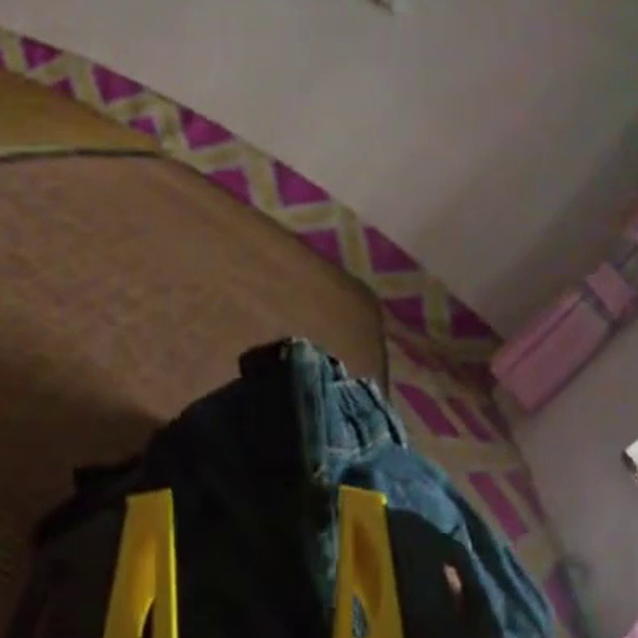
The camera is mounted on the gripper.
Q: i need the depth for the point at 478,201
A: I'd say 183.1 cm.
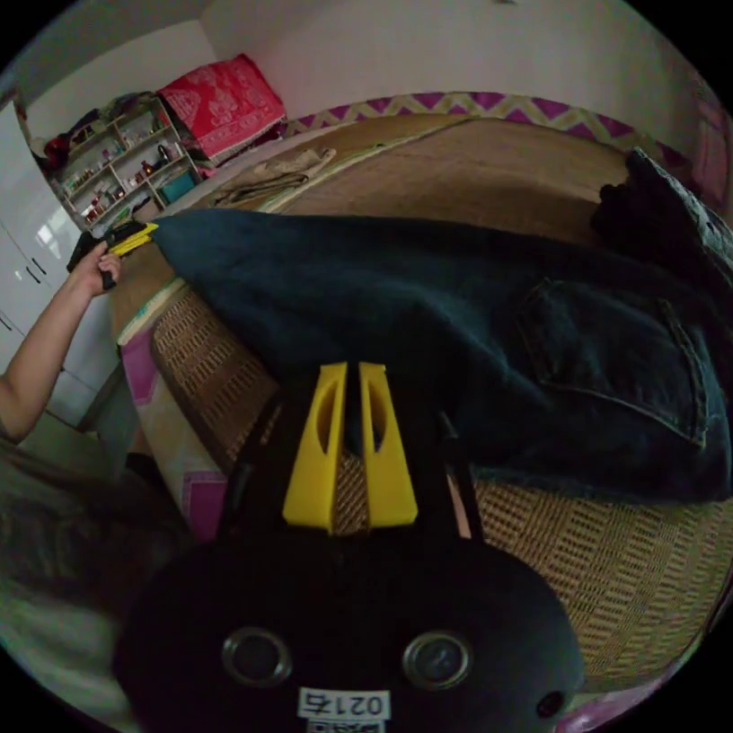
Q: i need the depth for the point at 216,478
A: I'd say 23.0 cm.
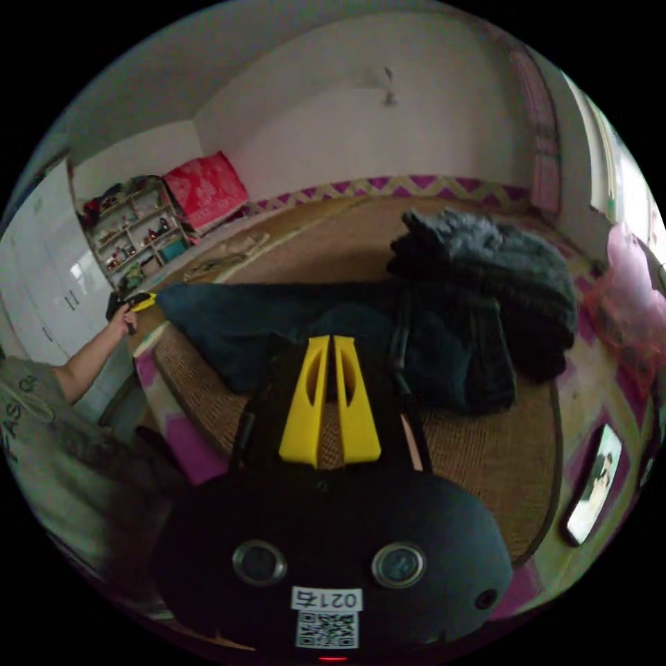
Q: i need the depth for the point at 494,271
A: I'd say 27.8 cm.
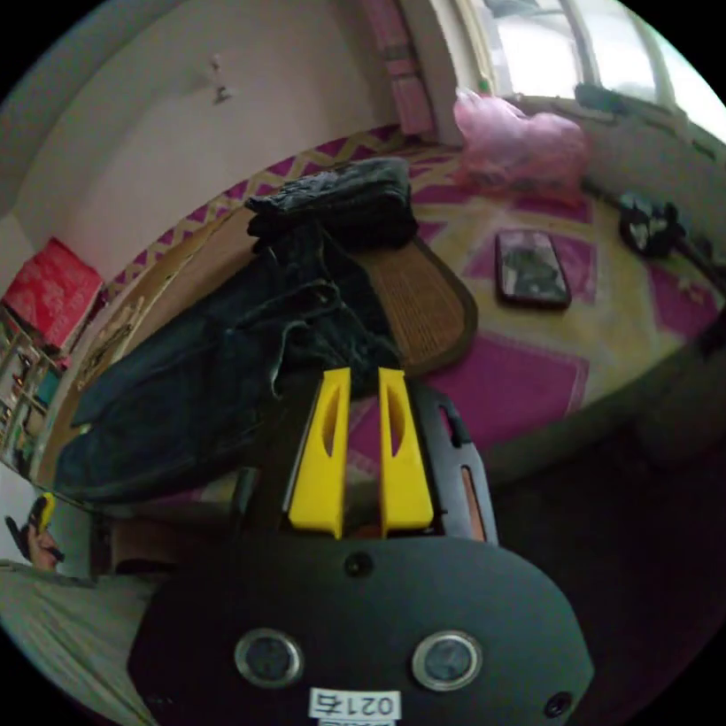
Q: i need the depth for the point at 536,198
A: I'd say 49.6 cm.
